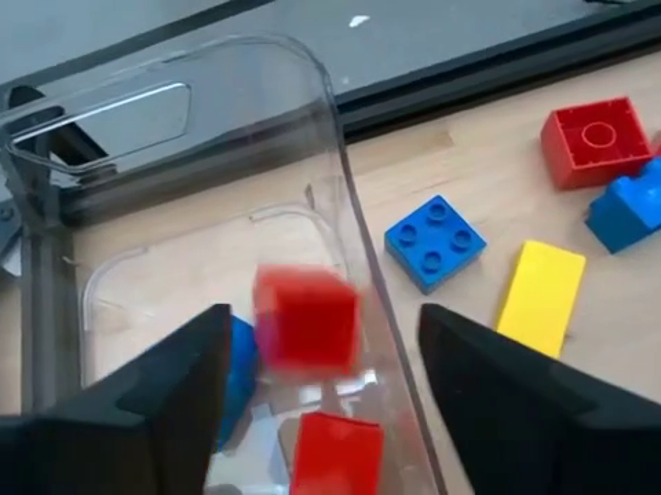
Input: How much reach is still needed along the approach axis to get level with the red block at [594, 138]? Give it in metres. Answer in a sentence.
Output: To be level with the red block at [594, 138], the gripper must still advance 0.107 metres.
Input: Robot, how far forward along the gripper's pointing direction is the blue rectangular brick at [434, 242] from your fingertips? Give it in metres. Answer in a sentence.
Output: The fingertips would draw even with the blue rectangular brick at [434, 242] after a forward move of 0.092 metres.
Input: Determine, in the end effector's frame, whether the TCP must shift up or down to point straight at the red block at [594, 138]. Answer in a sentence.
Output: In the tool frame, the vertical direction toward the red block at [594, 138] is up.
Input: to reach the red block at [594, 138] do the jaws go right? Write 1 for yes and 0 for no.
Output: 1
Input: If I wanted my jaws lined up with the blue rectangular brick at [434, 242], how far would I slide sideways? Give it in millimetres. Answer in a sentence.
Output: Lining my fingers up with the blue rectangular brick at [434, 242] takes a sideways move of 58 millimetres to the right.
